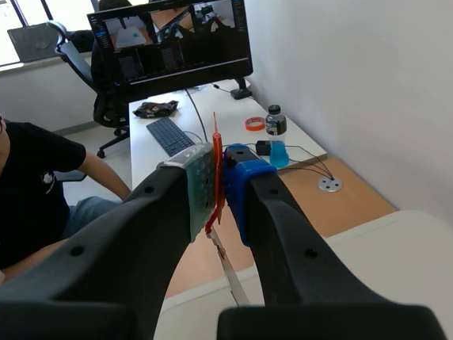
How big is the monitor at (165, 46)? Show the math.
Physical size: about 60.5 cm
Opposite edges: (103, 58), (247, 32)
Size in pixels = sqrt((247 - 103)^2 + (58 - 32)^2) = 146 px
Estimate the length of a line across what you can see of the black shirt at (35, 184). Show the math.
Physical size: about 39.3 cm
Opposite edges: (17, 261), (48, 132)
Size in pixels = sqrt((48 - 17)^2 + (261 - 132)^2) = 133 px
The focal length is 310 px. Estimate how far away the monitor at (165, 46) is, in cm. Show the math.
Distance from the camera = focal length * physical size / size in pixels = 310 * 60.5 / 146 = 128.5 cm
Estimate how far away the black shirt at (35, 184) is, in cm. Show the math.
Distance from the camera = focal length * physical size / size in pixels = 310 * 39.3 / 133 = 91.6 cm
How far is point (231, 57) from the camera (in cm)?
138.6
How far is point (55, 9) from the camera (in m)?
2.83
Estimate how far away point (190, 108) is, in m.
1.61
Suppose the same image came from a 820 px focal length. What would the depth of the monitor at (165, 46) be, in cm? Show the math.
Distance from the camera = focal length * physical size / size in pixels = 820 * 60.5 / 146 = 339.8 cm
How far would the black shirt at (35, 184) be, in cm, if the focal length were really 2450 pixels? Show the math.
Distance from the camera = focal length * physical size / size in pixels = 2450 * 39.3 / 133 = 723.9 cm
